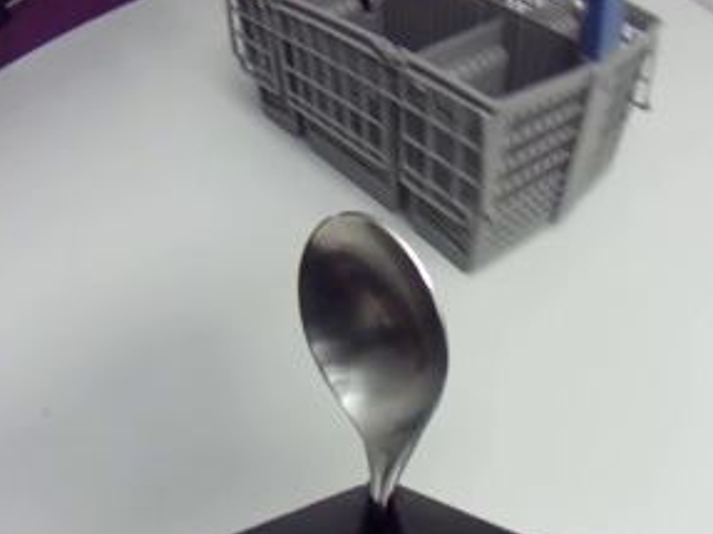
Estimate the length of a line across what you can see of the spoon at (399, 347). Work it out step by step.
Physical span: about 2.4 cm
Opposite edges: (324, 373), (444, 333)
Apparent span = sqrt((444 - 324)^2 + (373 - 333)^2) = 126 px
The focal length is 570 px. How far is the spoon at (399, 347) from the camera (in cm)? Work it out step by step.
Distance = focal length * physical span / apparent span = 570 * 2.4 / 126 = 10.9 cm
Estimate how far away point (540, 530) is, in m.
0.238
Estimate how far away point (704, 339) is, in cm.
28.2
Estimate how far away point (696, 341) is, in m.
0.282
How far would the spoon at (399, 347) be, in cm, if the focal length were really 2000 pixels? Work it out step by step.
Distance = focal length * physical span / apparent span = 2000 * 2.4 / 126 = 38.1 cm
